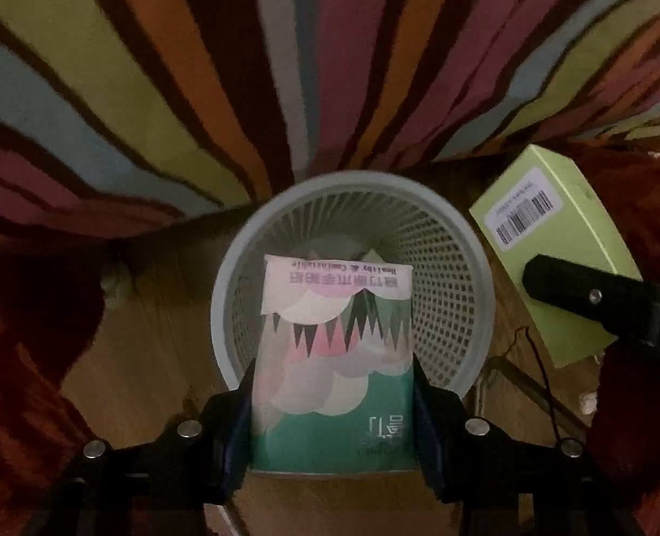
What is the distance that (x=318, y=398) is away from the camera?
0.300ft

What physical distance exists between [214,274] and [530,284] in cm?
43.5

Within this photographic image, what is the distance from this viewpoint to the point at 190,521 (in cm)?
4.3

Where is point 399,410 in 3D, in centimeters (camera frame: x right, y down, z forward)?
(2.1, 4.2, 9.1)

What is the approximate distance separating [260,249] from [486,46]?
234 mm

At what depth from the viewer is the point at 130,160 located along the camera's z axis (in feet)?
0.494

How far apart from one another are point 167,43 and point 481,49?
5.70 inches

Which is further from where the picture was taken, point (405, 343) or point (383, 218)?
point (383, 218)

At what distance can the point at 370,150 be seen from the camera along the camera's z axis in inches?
10.32

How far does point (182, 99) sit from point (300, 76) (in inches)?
2.12

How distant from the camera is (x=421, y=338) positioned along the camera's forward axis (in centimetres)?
37.3

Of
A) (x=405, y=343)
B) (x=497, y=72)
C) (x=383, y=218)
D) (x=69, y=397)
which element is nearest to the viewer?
(x=405, y=343)

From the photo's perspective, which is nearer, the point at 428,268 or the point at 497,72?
the point at 497,72

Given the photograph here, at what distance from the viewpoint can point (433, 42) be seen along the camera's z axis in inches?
4.85

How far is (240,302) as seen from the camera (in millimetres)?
286

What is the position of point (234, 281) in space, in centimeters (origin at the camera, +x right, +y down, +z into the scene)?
(-7.6, 1.0, 25.5)

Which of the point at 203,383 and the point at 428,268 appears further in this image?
the point at 203,383

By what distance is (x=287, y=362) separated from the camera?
0.313 ft

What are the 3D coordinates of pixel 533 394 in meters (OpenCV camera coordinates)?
(0.283, 0.171, 0.373)

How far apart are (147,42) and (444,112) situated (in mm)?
189

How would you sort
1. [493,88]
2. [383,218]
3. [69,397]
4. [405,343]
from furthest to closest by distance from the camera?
[69,397]
[383,218]
[493,88]
[405,343]

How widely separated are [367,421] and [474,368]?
24.1 cm

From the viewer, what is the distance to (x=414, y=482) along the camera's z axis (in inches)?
21.07
